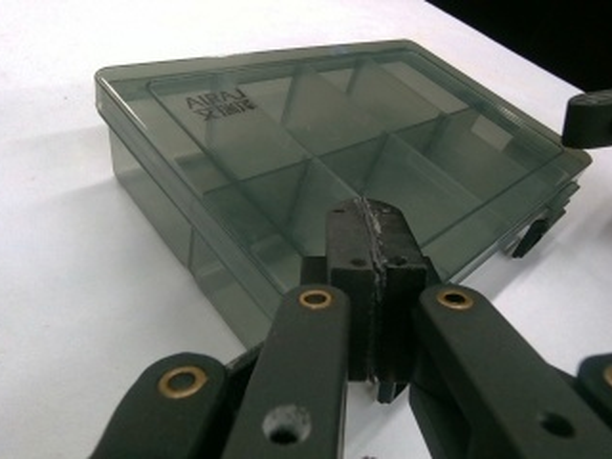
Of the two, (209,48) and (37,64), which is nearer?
(37,64)

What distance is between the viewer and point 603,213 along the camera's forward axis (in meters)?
0.270

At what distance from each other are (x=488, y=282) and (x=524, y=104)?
24.9 centimetres

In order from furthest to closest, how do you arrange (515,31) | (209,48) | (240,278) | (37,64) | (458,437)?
(515,31) > (209,48) > (37,64) > (240,278) > (458,437)

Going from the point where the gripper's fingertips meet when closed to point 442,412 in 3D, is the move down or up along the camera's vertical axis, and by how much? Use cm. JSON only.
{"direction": "down", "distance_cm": 2.5}

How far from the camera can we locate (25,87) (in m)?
0.206

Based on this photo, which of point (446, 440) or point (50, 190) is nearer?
point (446, 440)

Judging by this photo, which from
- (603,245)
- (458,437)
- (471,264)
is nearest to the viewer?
(458,437)

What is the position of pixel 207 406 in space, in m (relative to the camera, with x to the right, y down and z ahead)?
(-0.013, 0.023, 0.054)

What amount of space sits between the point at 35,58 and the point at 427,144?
21.5cm

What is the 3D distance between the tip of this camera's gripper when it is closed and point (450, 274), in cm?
3.4

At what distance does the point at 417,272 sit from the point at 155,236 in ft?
0.378

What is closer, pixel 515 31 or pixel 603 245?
pixel 603 245

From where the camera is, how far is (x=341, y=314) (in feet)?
0.228

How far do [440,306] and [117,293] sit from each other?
0.370 feet

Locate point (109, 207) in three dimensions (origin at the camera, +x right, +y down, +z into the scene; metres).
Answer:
(-0.079, -0.009, 0.167)

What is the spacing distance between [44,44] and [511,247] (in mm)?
279

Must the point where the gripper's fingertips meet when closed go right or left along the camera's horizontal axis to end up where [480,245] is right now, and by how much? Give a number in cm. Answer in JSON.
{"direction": "right", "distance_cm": 5.0}

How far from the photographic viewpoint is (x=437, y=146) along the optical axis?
21.5 centimetres

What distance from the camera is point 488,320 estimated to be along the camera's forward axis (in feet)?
0.221

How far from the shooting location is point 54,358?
123mm

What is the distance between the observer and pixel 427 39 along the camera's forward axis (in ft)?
1.409

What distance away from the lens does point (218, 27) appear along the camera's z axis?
0.315 m

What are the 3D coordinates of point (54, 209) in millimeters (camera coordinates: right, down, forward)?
(-96, -8, 160)

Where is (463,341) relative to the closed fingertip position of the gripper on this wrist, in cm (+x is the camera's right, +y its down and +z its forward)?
(1.1, 1.1, -5.0)

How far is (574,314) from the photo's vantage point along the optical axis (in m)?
0.196
